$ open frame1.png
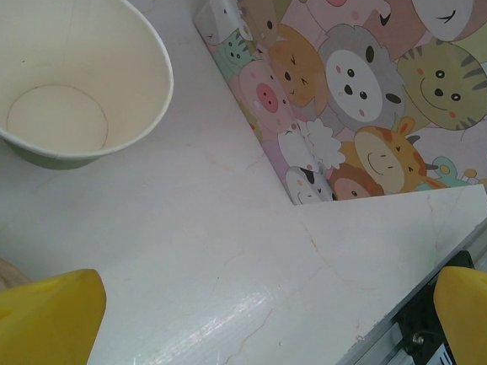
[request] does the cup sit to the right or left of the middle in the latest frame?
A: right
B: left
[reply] B
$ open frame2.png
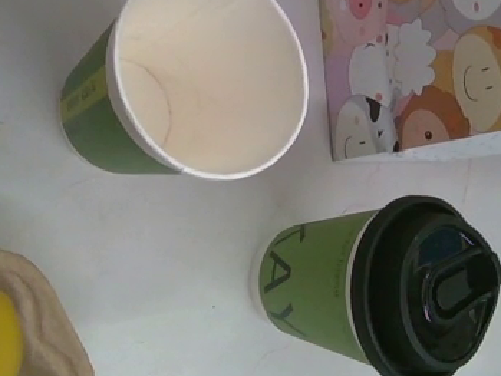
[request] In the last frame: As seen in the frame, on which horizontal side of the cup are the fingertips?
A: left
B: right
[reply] A
